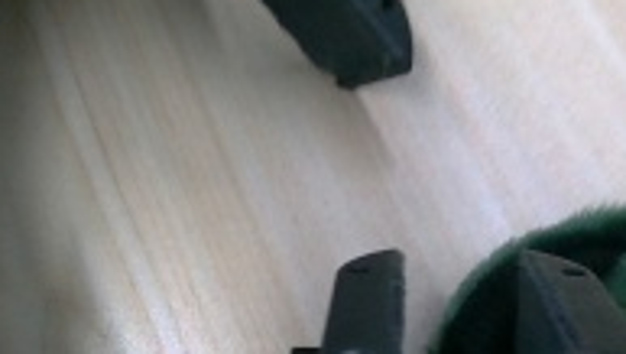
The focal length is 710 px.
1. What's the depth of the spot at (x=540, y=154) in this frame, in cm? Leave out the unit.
13.2
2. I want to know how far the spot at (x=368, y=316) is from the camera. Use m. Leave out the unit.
0.078
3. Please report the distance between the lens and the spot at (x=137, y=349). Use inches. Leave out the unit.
4.8
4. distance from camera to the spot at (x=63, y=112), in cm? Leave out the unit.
14.6
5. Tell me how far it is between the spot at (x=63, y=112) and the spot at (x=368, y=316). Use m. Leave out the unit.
0.092
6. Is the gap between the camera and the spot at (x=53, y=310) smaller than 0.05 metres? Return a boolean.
False
